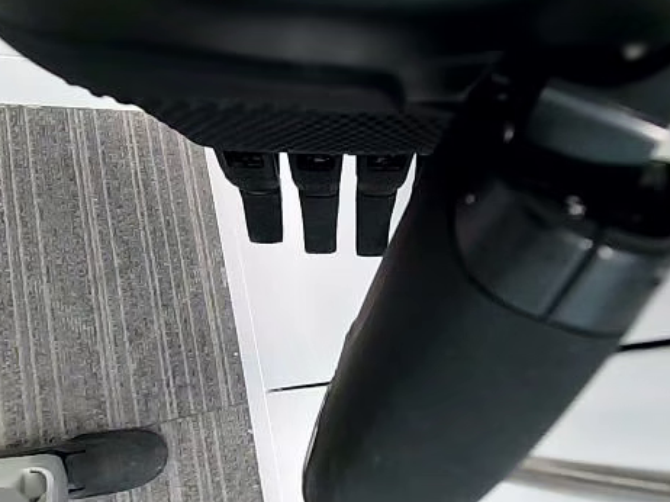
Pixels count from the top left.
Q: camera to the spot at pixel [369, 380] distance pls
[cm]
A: About 5.9cm
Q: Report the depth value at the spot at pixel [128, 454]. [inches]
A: About 20.2in
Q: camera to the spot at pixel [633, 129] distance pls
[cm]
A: About 4.2cm
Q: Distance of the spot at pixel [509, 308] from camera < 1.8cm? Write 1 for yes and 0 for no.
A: 0
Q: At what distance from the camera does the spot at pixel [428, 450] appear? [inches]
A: About 2.4in
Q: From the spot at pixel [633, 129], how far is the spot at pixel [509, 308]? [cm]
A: About 2.1cm
